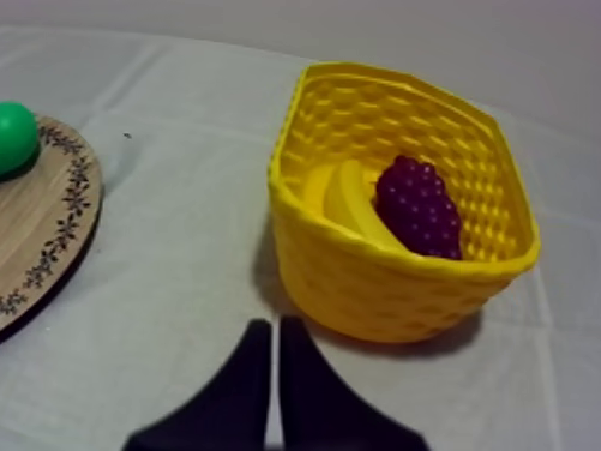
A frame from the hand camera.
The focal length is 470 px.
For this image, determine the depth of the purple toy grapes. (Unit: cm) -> 37.2 centimetres.
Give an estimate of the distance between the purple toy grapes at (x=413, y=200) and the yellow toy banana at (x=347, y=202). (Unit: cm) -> 5.5 centimetres.
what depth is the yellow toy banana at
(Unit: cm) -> 36.6 centimetres.
